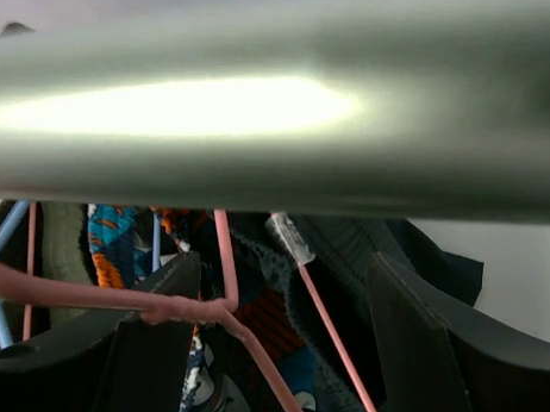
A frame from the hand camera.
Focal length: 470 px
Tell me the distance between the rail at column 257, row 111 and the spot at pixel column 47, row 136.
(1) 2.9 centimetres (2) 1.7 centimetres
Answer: 1
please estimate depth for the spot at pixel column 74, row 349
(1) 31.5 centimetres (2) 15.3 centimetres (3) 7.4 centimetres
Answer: 3
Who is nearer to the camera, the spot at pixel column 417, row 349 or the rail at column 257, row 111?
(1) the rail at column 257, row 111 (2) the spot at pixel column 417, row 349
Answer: 1
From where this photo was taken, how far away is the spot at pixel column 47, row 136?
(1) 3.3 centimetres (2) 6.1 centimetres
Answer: 2
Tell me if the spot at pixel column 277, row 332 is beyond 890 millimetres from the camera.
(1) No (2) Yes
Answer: 1
